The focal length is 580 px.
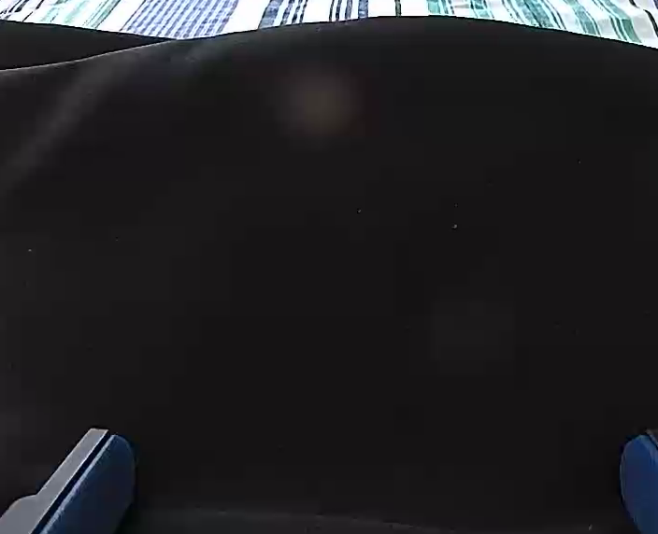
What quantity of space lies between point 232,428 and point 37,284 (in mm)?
63

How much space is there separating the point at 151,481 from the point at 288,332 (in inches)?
1.62

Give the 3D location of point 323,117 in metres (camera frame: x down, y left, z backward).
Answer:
(-0.036, 0.001, -0.136)

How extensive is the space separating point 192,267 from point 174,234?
10 millimetres

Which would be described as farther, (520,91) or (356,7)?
(356,7)

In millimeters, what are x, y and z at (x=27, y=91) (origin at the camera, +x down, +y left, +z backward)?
(-54, 95, -156)

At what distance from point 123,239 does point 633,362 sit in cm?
11.7

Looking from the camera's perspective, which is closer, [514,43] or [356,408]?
[356,408]

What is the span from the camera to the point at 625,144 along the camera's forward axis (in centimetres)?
12.6

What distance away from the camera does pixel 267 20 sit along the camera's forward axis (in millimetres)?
232

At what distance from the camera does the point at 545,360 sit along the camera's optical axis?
0.107 meters

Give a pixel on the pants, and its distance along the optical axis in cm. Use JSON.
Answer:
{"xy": [270, 302], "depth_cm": 12.0}

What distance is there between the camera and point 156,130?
0.142 meters

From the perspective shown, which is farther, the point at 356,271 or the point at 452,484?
the point at 356,271

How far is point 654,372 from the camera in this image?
10.3cm

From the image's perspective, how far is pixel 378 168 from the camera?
0.424 ft

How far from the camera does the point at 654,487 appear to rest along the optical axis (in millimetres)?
83

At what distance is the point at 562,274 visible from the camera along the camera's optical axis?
0.115 meters
